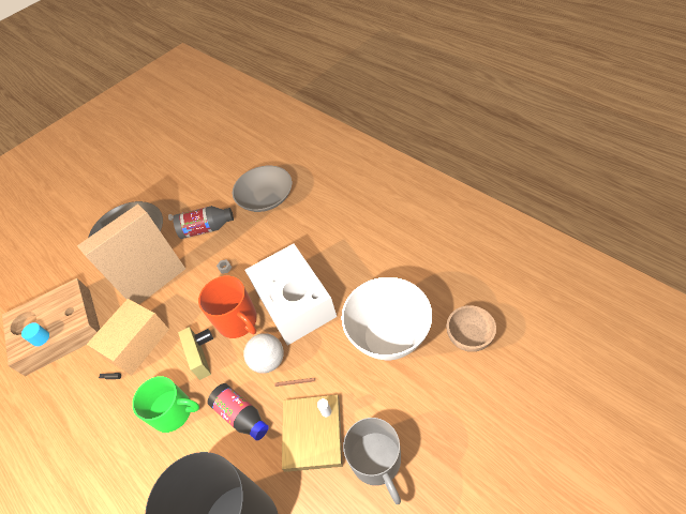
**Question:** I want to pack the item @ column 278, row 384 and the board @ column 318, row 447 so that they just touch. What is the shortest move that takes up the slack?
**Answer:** roughly 3.3 centimeters

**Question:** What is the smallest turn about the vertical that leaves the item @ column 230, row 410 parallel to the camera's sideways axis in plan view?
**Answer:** roughly 39 degrees

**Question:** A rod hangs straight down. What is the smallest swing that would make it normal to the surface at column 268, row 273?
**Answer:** roughly 0 degrees

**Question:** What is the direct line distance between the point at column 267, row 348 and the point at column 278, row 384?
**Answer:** roughly 7.5 centimeters

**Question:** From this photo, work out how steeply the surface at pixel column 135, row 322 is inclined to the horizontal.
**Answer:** roughly 0 degrees

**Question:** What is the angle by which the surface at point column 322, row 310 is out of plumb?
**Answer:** roughly 1 degree

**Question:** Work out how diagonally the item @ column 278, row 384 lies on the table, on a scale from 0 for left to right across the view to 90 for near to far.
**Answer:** roughly 4 degrees

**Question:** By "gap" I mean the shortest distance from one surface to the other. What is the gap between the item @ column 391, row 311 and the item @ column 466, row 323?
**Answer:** roughly 3.7 centimeters

